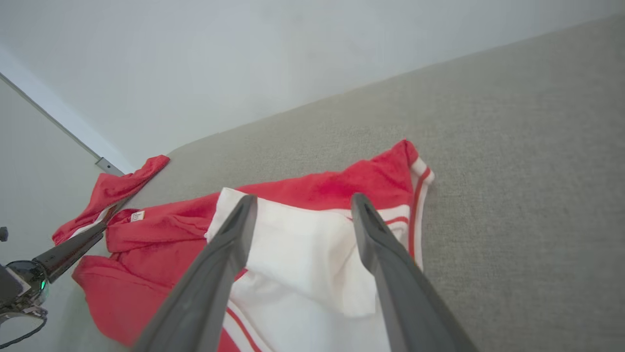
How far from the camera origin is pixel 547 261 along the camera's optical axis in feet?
0.376

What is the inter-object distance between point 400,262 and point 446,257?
87mm

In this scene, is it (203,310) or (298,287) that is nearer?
(203,310)

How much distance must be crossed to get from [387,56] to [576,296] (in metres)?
0.456

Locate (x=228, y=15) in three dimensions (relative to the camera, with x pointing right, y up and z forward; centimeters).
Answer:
(-17.1, 33.1, 48.5)

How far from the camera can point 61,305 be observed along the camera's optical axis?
0.342 metres

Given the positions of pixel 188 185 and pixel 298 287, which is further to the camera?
pixel 188 185

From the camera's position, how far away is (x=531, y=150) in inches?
6.18

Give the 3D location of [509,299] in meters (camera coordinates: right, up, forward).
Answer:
(0.097, -0.060, 0.113)

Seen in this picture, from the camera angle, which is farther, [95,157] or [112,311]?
[95,157]

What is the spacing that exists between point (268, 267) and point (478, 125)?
0.642 ft

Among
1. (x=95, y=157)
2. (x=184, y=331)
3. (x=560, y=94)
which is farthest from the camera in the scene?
(x=95, y=157)

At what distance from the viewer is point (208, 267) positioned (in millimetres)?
71

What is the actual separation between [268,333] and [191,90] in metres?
0.683

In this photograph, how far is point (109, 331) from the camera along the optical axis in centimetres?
21.9

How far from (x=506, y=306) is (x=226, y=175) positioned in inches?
12.11

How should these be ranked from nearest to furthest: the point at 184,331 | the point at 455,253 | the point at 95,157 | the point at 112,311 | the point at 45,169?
the point at 184,331 < the point at 455,253 < the point at 112,311 < the point at 45,169 < the point at 95,157

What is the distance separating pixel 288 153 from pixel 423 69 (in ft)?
0.665

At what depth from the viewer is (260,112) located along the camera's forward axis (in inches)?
25.43

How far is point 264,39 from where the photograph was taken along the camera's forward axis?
1.646 ft

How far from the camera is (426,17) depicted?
1.297 feet

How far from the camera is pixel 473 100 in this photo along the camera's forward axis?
0.216 meters

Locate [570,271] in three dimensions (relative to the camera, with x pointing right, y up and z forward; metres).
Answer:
(0.124, -0.046, 0.108)
